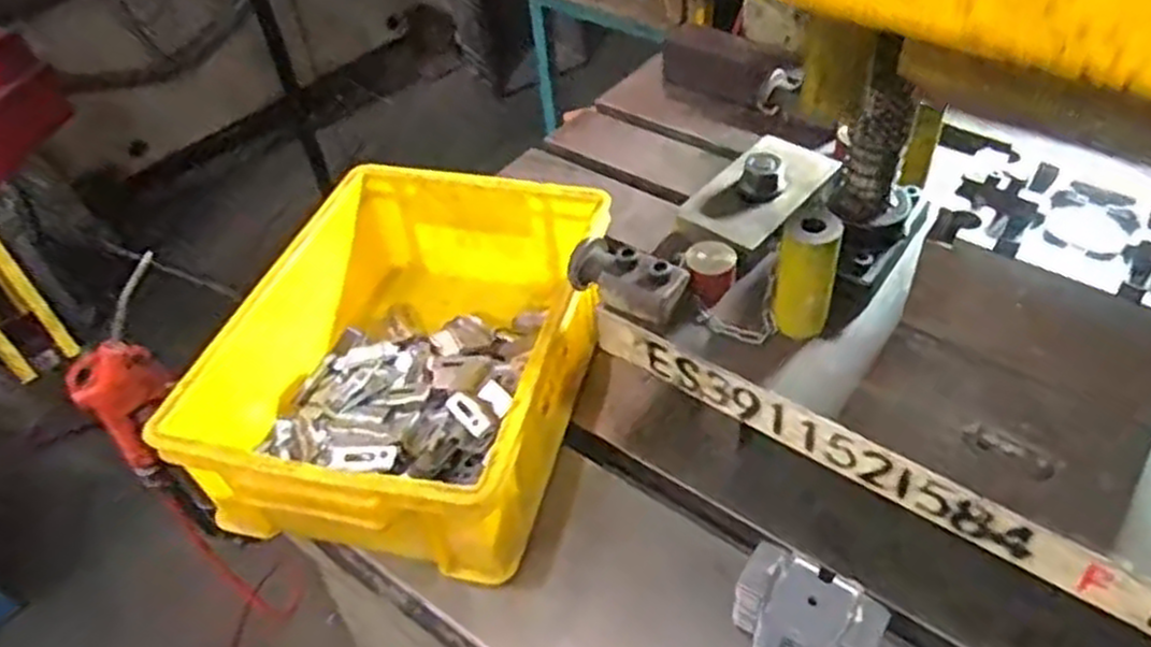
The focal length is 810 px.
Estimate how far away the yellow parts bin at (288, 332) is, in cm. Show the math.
Edges: (147, 420), (542, 500)
Physical size ≈ 35.0 cm
Apparent size = sqrt((542 - 147)^2 + (500 - 420)^2) = 403 px
Distance = focal length * physical size / apparent size = 810 * 35.0 / 403 = 70.3 cm
